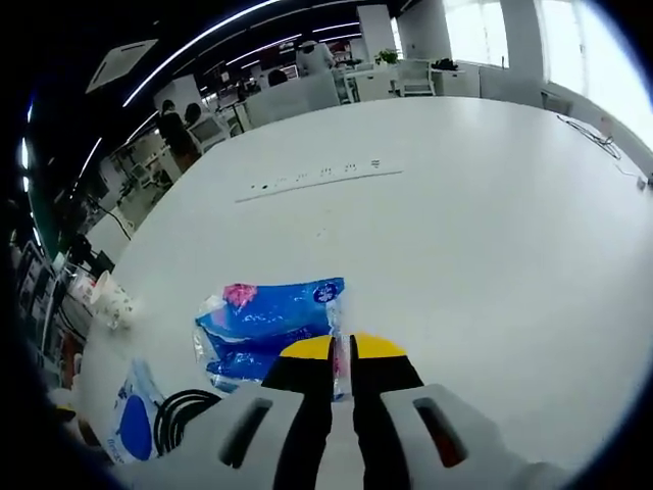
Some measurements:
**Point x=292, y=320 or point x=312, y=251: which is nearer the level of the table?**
point x=312, y=251

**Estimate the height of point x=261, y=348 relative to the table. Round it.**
about 0.03 m

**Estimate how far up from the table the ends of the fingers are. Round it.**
about 0.06 m

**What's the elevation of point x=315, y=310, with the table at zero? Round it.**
about 0.03 m

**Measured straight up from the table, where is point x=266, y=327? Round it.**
about 0.04 m

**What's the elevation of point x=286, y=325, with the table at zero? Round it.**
about 0.03 m

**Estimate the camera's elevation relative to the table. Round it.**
about 0.19 m

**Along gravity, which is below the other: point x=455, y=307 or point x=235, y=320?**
point x=455, y=307

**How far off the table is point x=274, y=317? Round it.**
about 0.03 m

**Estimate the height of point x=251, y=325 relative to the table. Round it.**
about 0.04 m

